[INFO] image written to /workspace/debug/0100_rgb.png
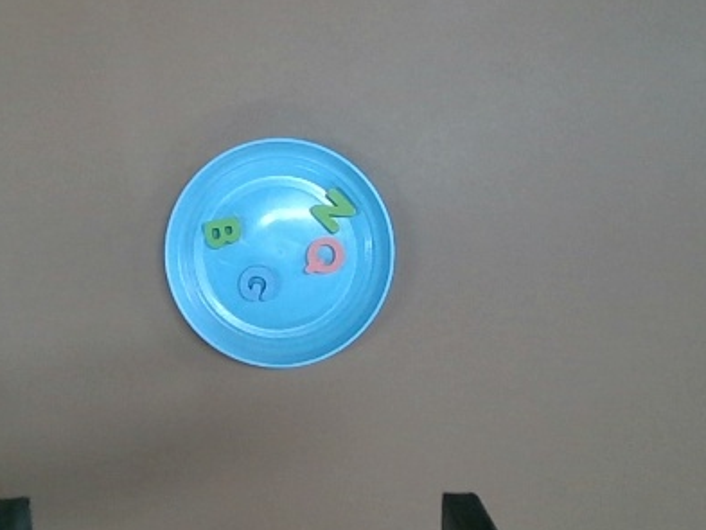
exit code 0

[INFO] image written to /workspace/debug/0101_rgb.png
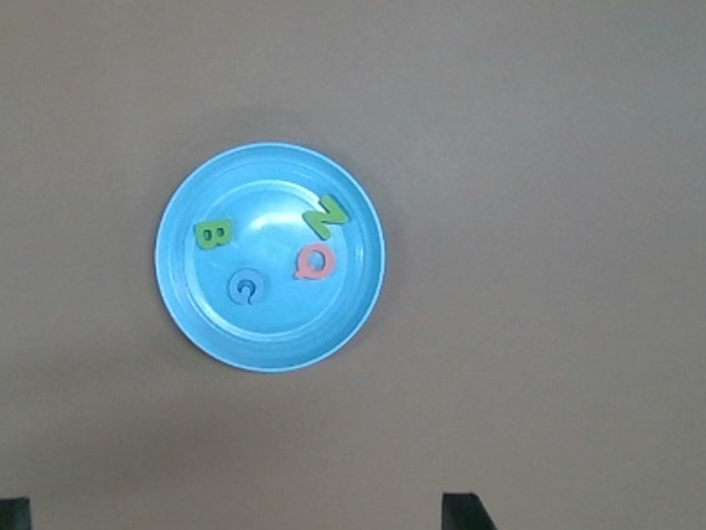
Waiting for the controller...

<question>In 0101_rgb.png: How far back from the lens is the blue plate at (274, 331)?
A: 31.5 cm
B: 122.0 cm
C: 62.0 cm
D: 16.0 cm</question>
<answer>C</answer>
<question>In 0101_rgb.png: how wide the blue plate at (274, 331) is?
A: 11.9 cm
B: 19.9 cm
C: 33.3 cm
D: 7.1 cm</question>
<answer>B</answer>
